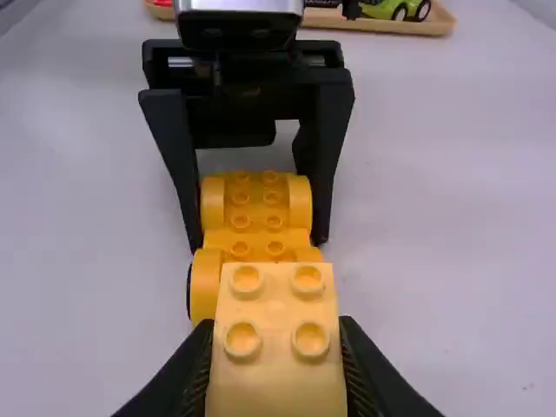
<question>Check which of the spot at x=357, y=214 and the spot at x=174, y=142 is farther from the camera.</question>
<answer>the spot at x=357, y=214</answer>
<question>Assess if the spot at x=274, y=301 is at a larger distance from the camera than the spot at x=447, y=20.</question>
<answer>no</answer>
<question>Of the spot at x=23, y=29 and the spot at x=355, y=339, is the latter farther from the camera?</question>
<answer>no</answer>
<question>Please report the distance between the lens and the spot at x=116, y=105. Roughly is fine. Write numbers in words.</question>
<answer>eleven inches</answer>
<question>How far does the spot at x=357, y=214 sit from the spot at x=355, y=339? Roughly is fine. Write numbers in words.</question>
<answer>five inches</answer>
